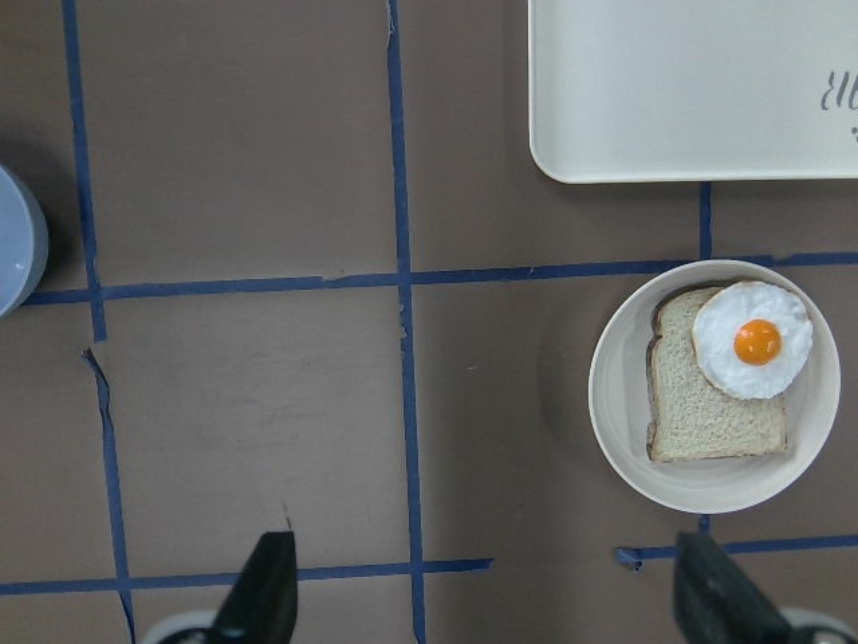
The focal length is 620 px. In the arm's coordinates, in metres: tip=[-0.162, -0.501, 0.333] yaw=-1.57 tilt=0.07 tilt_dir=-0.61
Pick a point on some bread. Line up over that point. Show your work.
Bread: at (699, 423)
Spot straight below the gripper: (435, 372)
Error right in the picture: about 0.205 m
Error up in the picture: about -0.042 m
Picture right, in the arm's axes = (cos(yaw), sin(yaw)) = (cos(-1.57), sin(-1.57)) = (0.001, -1.000)
Picture up, in the arm's axes = (-sin(yaw), cos(yaw)) = (1.000, 0.001)
Move = error right * picture right + error up * picture up = 0.205 * (0.001, -1.000) + (-0.042) * (1.000, 0.001) = (-0.042, -0.205) m
New position = tip + move = (-0.162, -0.501) + (-0.042, -0.205) = (-0.204, -0.706) m
Distance to move = sqrt((-0.042)^2 + (-0.205)^2) = 0.209 m
Lined up to begin with (within 0.02 m)? 0.209 >= 0.02, so no
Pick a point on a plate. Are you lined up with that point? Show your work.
Plate: at (713, 486)
Spot straight below the gripper: (435, 372)
Error right in the picture: about 0.222 m
Error up in the picture: about -0.096 m
Picture right, in the arm's axes = (cos(yaw), sin(yaw)) = (cos(-1.57), sin(-1.57)) = (0.001, -1.000)
Picture up, in the arm's axes = (-sin(yaw), cos(yaw)) = (1.000, 0.001)
Move = error right * picture right + error up * picture up = 0.222 * (0.001, -1.000) + (-0.096) * (1.000, 0.001) = (-0.096, -0.222) m
New position = tip + move = (-0.162, -0.501) + (-0.096, -0.222) = (-0.258, -0.723) m
Distance to move = sqrt((-0.096)^2 + (-0.222)^2) = 0.242 m
Lined up (within 0.02 m)? 0.242 >= 0.02, so no
